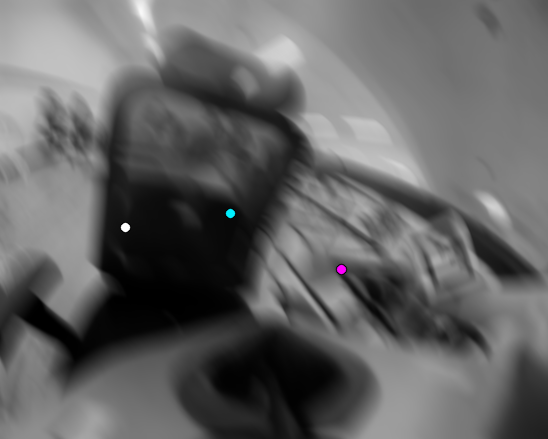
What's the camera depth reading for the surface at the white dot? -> ~0.312 m.
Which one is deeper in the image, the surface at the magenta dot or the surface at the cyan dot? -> The surface at the cyan dot.
